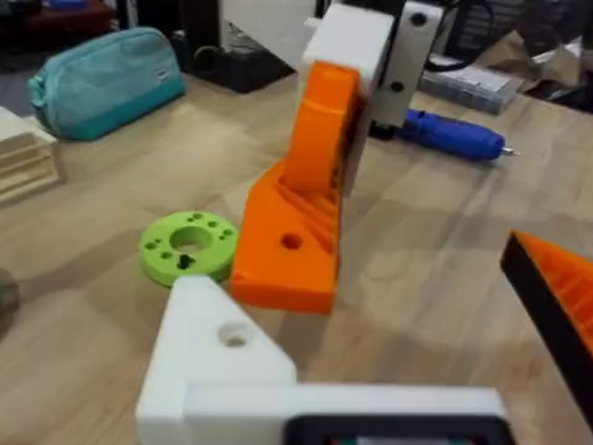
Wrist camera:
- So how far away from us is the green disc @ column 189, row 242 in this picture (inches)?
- It's 16.6 in away.
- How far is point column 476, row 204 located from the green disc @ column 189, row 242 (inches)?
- Roughly 13.2 in in a straight line.
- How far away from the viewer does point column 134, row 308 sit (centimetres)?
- Looks like 35.9 cm.
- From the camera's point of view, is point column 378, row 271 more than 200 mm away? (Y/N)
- Y.
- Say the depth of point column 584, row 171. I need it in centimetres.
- It's 63.3 cm away.
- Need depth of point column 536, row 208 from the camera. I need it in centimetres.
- Maybe 54.4 cm.
